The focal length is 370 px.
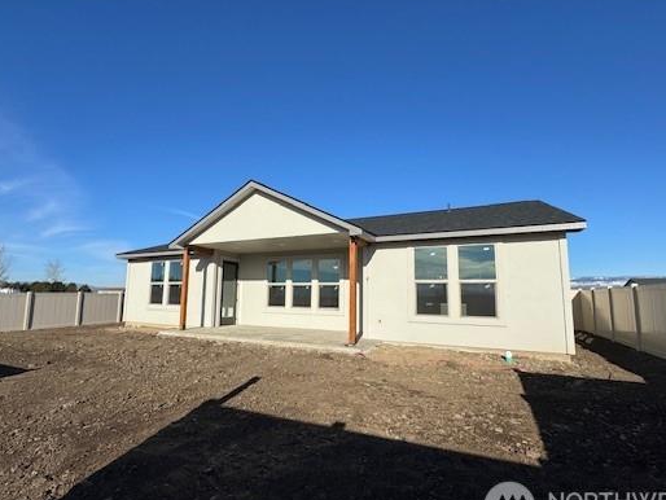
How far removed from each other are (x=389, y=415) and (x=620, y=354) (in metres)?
8.15

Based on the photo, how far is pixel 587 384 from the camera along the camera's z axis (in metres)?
6.94

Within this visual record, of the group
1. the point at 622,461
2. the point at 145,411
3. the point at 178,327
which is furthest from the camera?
the point at 178,327

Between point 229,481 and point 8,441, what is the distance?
2.98 meters

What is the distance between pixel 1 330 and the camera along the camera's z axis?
45.3 feet

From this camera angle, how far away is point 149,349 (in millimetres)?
10174

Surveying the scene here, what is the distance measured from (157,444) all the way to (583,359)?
9.50 m

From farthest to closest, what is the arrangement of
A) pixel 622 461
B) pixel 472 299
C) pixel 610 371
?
1. pixel 472 299
2. pixel 610 371
3. pixel 622 461

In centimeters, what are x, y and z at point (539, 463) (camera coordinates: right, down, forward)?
(213, 220, 384)

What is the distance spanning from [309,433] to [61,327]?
15945 millimetres

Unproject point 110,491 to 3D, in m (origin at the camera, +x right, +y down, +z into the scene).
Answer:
(-1.96, 2.14, 3.19)

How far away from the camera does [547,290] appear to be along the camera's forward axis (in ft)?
30.9

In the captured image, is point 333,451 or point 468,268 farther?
point 468,268

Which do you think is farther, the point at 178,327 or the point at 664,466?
the point at 178,327

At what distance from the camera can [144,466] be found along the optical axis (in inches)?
144

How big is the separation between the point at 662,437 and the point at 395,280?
7133 mm

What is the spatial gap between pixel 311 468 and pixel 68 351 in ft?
30.6

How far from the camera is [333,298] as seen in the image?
12953 millimetres

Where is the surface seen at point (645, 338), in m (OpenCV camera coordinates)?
(8.03, 2.30, 9.73)

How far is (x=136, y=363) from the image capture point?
8.40m

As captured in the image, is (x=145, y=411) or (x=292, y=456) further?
(x=145, y=411)

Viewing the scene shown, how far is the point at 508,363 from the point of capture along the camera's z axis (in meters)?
8.77

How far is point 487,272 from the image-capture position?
10.1 meters
